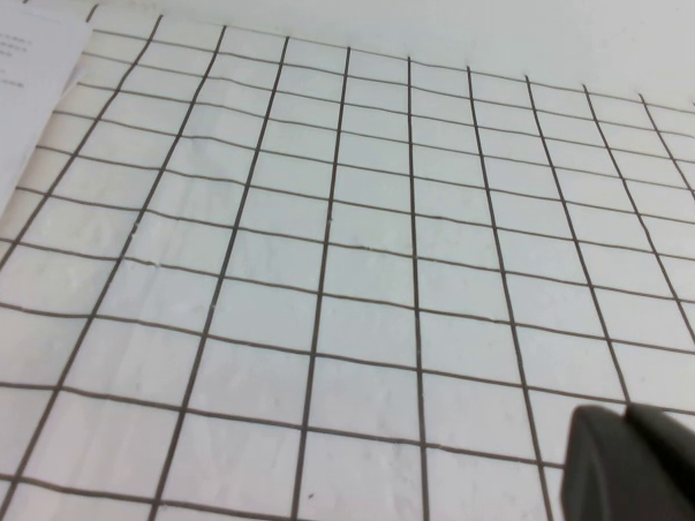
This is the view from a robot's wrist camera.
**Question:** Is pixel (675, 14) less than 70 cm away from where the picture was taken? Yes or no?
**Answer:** yes

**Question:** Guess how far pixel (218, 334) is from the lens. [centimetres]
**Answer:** ~31.0 cm

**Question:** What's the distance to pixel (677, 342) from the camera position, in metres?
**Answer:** ~0.363 m

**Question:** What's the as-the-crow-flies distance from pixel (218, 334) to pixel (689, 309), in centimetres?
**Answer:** ~25.7 cm

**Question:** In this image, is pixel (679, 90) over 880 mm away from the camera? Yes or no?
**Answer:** no

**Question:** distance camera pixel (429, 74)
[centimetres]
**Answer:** ~55.2 cm

